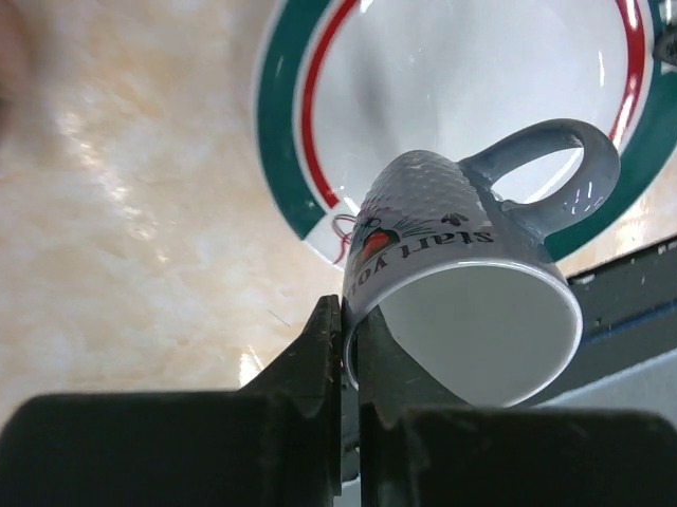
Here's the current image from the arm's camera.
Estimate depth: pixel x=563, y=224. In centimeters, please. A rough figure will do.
About 13 centimeters.
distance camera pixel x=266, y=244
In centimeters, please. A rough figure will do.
About 25 centimeters.
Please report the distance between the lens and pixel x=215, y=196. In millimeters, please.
About 231 millimeters.
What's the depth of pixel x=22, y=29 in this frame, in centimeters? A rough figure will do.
About 18 centimeters.
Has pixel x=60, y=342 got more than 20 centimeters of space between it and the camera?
Yes.
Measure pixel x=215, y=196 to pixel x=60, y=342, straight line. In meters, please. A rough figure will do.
About 0.13 meters.
